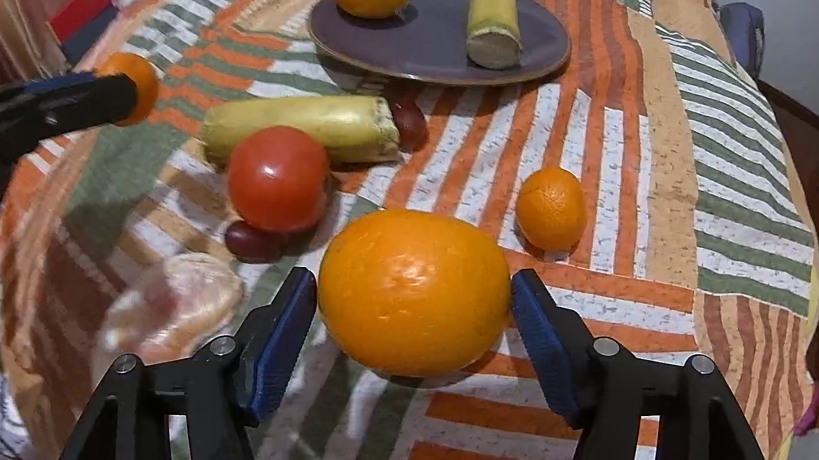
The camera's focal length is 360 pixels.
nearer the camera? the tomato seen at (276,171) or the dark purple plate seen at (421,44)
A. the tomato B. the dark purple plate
A

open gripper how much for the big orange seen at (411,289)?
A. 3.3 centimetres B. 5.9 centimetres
B

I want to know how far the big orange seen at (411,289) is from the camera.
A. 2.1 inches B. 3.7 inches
B

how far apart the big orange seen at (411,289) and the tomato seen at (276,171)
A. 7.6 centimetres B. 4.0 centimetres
A

